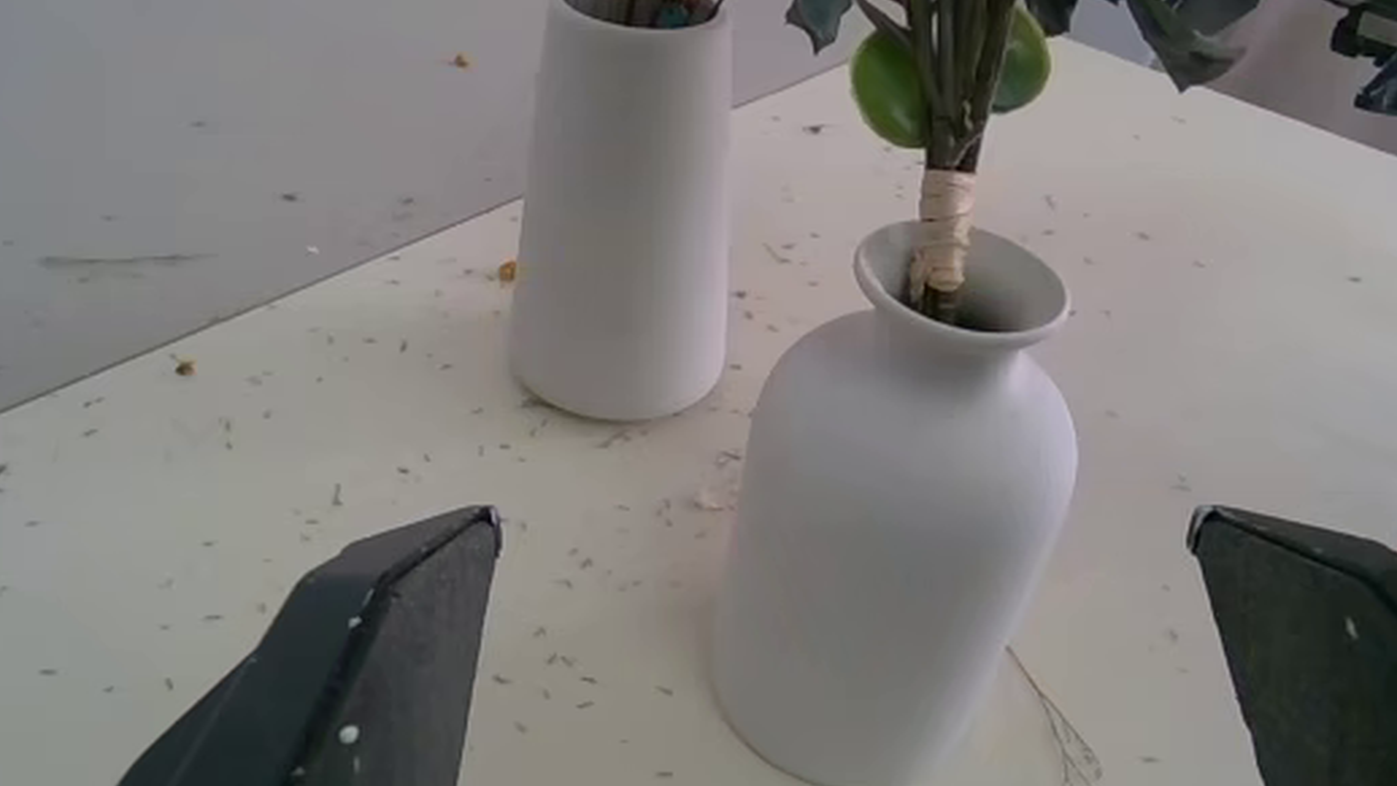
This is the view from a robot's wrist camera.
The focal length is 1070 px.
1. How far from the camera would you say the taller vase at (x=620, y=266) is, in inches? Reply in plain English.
The taller vase at (x=620, y=266) is at a depth of 13.3 inches.
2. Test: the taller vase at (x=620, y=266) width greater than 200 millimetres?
No
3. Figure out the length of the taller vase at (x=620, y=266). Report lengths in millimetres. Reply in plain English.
Measured along its longest side, the taller vase at (x=620, y=266) is about 130 millimetres.
